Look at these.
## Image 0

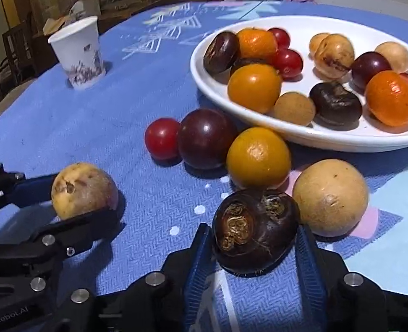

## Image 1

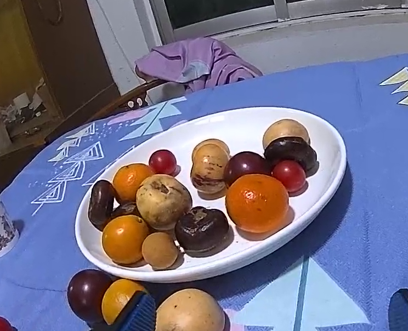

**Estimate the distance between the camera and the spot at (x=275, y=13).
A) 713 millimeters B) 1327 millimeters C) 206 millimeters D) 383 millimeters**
B

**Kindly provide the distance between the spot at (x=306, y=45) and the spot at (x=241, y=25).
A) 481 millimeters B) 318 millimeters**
B

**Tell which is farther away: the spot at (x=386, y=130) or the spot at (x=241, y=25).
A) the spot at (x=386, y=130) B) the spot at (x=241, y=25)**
B

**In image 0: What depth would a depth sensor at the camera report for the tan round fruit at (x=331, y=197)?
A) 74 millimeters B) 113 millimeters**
B

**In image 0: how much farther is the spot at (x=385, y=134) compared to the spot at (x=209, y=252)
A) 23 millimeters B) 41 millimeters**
B

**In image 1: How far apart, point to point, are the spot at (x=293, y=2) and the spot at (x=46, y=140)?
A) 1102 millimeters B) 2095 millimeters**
A

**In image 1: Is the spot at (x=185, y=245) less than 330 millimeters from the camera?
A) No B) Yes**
B

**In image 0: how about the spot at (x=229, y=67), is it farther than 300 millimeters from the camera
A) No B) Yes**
A

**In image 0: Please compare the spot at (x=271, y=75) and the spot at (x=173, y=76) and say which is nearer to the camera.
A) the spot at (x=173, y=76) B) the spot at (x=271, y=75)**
B

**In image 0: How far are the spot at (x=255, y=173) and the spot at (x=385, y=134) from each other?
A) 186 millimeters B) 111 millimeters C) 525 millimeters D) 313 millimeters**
B

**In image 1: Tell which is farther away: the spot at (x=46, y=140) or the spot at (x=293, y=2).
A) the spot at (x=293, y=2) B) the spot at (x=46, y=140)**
A

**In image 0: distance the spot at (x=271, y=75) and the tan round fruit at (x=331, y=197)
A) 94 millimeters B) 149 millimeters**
A

